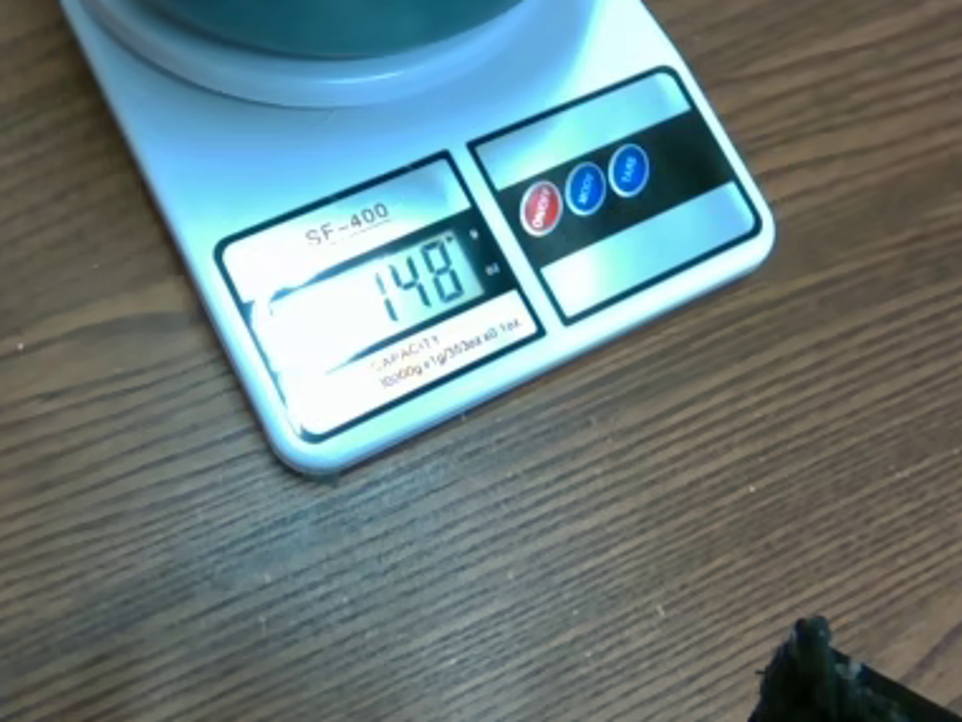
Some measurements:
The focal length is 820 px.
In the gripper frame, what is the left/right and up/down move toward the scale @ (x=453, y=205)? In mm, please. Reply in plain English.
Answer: To line the gripper up with the scale @ (x=453, y=205) in its own frame, it should move 18 millimeters right and 21 millimeters up.
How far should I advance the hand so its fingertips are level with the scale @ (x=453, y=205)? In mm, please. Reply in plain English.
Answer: In the pointing direction, the distance still to close between the jaws and the scale @ (x=453, y=205) is 142 millimeters.
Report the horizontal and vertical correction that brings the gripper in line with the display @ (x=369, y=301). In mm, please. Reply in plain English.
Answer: In the plane at right angles to the fingers, the tool must move to align with the display @ (x=369, y=301) by 4 millimeters left and 1 millimeter up.
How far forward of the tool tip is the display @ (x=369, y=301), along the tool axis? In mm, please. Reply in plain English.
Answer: Looking down the gripper's axis, the fingertips are behind the display @ (x=369, y=301) by 123 millimeters.
